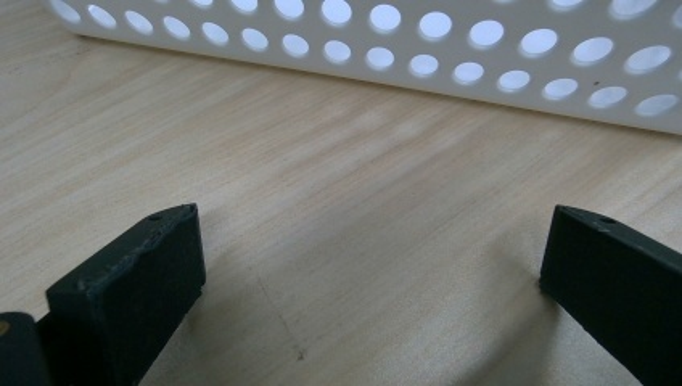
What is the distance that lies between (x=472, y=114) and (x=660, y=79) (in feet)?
0.165

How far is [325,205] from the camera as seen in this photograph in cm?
10.7

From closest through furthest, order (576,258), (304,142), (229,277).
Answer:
1. (576,258)
2. (229,277)
3. (304,142)

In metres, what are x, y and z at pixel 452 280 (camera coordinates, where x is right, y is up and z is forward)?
(0.032, -0.025, 0.097)

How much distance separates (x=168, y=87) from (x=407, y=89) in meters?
0.088

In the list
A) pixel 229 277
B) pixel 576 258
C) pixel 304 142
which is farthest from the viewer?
pixel 304 142

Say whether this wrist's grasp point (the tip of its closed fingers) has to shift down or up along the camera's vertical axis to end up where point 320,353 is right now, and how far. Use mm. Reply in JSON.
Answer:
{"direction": "down", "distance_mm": 34}

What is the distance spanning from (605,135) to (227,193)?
129 mm

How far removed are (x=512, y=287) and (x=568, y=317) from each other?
0.052 feet

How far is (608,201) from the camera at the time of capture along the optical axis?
0.357 ft

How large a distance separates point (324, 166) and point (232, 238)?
3.6 cm

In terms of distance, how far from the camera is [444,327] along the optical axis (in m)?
0.092

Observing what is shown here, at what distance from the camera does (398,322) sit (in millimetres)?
92

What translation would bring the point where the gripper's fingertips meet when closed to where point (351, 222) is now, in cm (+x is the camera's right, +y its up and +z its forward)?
(-0.7, -0.2, -0.8)

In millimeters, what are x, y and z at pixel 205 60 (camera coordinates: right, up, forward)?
(-52, 51, 134)

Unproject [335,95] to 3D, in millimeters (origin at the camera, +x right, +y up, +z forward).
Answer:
(-1, 35, 126)

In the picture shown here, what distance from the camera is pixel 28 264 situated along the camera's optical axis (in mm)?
98

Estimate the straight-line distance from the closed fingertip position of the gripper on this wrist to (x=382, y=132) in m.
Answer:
0.028

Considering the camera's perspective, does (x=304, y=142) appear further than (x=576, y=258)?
Yes

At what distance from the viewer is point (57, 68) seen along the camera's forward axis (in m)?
0.132

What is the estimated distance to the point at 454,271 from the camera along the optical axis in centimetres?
9.8

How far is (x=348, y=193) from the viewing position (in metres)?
0.109

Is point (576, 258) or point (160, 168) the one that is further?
point (160, 168)

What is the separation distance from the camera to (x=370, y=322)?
0.092 meters

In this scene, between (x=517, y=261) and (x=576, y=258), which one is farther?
(x=517, y=261)

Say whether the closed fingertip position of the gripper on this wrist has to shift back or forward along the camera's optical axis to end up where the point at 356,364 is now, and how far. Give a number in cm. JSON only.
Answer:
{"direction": "back", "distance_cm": 2.5}

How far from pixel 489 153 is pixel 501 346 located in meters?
0.060
